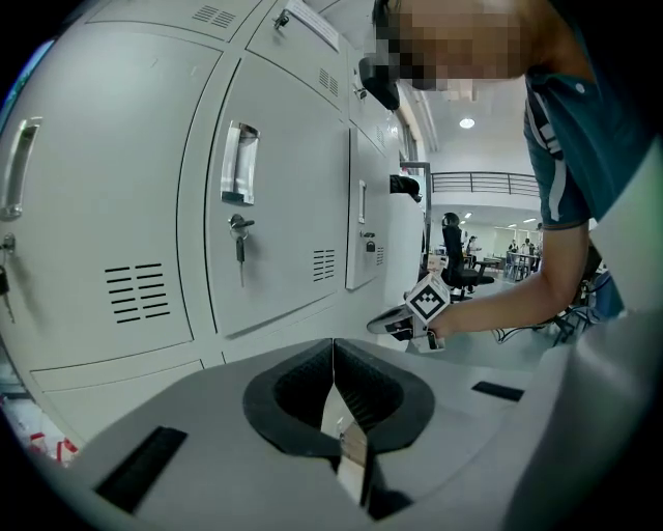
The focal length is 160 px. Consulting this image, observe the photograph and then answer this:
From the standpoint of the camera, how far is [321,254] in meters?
0.316

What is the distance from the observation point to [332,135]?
11.29 inches

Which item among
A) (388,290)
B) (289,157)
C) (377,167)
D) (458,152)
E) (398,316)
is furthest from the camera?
(458,152)

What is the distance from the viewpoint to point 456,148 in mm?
4397

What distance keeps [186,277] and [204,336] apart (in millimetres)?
82

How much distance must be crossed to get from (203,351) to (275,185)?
0.256 m

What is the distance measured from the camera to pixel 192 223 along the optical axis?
14.0 centimetres

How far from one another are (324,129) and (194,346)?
0.439m

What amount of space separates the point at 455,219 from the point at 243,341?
87.86 inches

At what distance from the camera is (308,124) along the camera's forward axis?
9.23 inches

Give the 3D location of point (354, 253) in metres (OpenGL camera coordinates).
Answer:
(0.062, 0.023, -0.397)

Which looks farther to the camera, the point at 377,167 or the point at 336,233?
the point at 377,167

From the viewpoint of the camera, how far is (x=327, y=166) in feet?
0.959

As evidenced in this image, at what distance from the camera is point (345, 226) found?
14.62 inches

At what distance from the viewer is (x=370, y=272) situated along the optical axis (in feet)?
1.621

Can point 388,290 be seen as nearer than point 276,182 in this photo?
No

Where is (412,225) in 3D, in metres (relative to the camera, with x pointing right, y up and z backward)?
(0.445, 0.200, -0.778)

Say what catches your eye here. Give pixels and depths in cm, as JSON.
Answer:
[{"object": "key", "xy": [238, 230], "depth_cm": 18.1}, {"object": "handle", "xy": [240, 165], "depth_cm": 16.7}]
